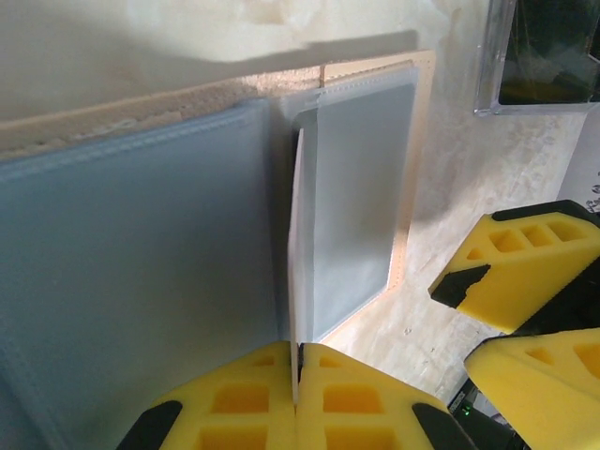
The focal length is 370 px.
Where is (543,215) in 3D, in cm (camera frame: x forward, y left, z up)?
(14.2, -9.7, 0.5)

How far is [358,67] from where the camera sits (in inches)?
4.43

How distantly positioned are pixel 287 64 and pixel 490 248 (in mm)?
96

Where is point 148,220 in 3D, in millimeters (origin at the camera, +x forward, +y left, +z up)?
(73, 29, 1)

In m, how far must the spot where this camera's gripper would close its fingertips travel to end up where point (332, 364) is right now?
0.017

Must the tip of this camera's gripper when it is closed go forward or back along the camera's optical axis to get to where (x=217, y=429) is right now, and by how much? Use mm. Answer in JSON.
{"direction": "back", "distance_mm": 36}

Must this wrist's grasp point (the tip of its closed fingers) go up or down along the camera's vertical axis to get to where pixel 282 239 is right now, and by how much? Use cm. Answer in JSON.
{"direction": "up", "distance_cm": 3.1}

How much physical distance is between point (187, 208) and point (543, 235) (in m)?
0.128

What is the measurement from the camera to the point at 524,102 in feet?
0.606

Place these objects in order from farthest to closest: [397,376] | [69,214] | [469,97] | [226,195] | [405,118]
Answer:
1. [397,376]
2. [469,97]
3. [405,118]
4. [226,195]
5. [69,214]

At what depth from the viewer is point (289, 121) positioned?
96mm

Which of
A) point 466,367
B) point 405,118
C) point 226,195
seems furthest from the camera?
point 405,118

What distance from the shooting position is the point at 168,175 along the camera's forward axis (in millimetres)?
73

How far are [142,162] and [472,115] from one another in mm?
182

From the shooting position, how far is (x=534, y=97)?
0.181 meters

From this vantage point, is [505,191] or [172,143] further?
[505,191]

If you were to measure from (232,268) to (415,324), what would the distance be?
0.179m

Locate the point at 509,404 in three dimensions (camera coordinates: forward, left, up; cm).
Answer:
(10.6, -6.2, -5.1)

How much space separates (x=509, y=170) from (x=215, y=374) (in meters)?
0.296

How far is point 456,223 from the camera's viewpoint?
23.2cm

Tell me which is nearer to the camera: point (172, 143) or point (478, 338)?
point (172, 143)

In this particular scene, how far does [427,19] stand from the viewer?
133 mm

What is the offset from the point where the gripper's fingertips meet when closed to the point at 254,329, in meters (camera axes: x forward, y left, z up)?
(0.016, 0.013, 0.004)

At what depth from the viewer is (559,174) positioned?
0.497 metres

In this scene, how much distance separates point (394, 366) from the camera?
233 millimetres

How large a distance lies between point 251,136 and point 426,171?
0.112 m
